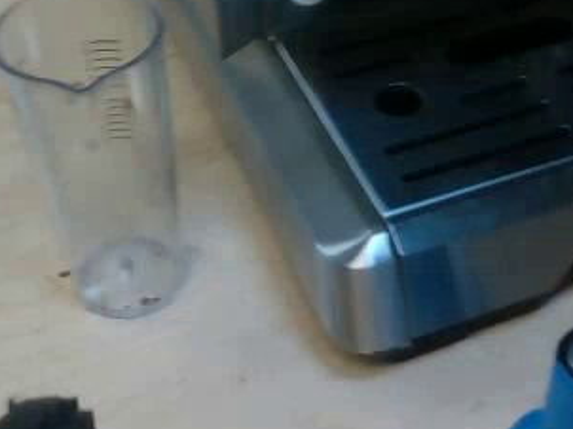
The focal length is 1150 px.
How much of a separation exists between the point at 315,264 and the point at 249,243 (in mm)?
72

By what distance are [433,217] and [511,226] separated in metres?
0.027

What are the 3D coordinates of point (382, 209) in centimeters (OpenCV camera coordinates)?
(3.2, -0.2, 38.0)

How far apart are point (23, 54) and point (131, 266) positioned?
0.279 ft

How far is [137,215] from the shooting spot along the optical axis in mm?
399

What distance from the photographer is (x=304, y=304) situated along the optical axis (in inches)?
16.88

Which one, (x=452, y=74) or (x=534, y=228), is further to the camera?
(x=452, y=74)

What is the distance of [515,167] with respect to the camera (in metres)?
0.392

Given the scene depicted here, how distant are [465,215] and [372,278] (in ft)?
0.126

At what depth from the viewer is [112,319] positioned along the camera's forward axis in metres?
0.430

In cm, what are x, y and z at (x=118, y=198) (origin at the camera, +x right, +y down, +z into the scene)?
(-5.5, -0.5, 38.7)

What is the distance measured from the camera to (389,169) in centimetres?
39.4

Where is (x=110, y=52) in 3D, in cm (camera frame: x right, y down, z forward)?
(-5.8, -5.4, 38.9)

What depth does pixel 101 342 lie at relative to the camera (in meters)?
0.423

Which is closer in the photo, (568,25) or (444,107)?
(444,107)

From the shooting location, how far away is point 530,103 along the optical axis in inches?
16.38

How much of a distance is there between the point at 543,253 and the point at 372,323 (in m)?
0.066

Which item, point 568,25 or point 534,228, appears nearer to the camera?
point 534,228

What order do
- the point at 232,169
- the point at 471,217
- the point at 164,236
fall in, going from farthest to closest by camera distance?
the point at 232,169 > the point at 164,236 > the point at 471,217

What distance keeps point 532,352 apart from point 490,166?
0.069 meters

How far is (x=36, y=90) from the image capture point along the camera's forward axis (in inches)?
13.76

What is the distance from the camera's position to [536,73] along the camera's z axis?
42.9 cm

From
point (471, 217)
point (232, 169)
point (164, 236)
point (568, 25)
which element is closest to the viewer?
point (471, 217)
